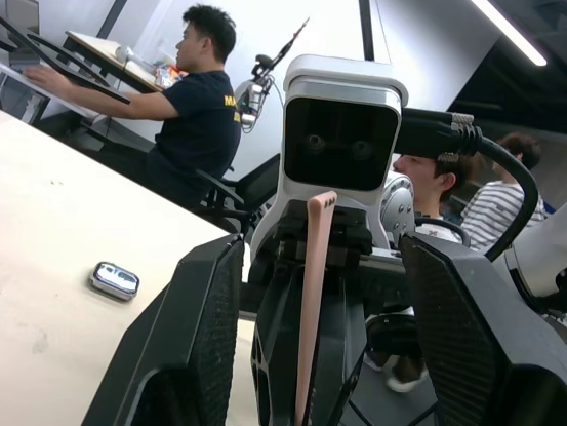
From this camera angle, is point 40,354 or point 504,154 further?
point 40,354

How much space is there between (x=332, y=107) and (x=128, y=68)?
1.784 meters

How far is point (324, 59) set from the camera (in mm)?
151

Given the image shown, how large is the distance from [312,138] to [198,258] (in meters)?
0.090

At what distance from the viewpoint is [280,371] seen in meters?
0.102

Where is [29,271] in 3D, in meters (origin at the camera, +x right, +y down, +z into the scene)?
(-0.200, 0.046, 0.318)

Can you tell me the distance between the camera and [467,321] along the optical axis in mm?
65

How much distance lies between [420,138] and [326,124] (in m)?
0.040

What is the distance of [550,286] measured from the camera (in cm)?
25.9

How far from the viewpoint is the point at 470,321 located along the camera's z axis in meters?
0.064

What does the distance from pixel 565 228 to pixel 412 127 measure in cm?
17.1

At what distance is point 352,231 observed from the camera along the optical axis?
0.155 meters

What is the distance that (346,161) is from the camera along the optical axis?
159 millimetres

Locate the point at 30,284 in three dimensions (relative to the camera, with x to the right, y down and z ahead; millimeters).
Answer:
(-191, 54, 305)

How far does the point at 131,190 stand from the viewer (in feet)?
1.985

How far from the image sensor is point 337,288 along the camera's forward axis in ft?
0.460

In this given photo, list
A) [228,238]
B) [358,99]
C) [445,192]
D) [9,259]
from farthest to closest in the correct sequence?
[445,192] > [9,259] > [358,99] > [228,238]

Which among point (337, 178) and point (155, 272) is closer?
point (337, 178)

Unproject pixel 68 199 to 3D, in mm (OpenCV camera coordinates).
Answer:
(-244, -15, 459)

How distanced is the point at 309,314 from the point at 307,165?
8.0cm

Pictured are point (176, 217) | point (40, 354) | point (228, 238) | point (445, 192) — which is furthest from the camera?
point (445, 192)

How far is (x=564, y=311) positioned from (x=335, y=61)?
0.224 metres

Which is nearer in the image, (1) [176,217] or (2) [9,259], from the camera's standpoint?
(2) [9,259]
